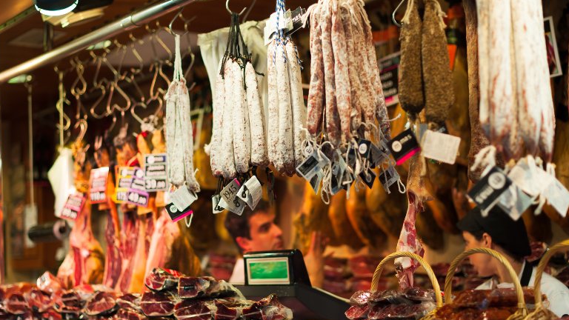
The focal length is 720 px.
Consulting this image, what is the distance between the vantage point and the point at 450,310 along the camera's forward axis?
9.23ft

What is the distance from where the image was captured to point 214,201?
3.87 metres

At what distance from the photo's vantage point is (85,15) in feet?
18.3

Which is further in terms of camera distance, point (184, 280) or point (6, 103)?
point (6, 103)

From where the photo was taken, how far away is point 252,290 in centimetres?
424

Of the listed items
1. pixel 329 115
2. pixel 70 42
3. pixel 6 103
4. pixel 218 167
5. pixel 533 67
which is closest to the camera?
pixel 533 67

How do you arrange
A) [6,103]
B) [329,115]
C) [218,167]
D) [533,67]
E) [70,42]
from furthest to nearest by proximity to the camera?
[6,103], [70,42], [218,167], [329,115], [533,67]

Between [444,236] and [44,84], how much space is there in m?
4.86

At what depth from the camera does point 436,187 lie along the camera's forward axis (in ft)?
17.0

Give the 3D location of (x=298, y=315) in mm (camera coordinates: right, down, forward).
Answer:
(84, 907, 4200)

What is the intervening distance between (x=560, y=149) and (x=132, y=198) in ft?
10.0

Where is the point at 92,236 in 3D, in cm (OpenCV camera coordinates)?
(-165, 66, 619)

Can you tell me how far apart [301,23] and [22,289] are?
3447 mm

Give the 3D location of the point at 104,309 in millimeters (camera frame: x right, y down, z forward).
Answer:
(-1160, 964, 4630)

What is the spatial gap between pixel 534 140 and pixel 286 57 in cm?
134

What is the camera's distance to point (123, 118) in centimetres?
588

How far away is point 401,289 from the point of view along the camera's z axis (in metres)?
3.25

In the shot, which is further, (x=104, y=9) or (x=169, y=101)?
(x=104, y=9)

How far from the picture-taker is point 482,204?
2.39 metres

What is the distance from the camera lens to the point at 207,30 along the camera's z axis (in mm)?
5008

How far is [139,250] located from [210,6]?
6.61 feet

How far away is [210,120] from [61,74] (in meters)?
1.39

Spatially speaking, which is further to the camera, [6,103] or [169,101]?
[6,103]
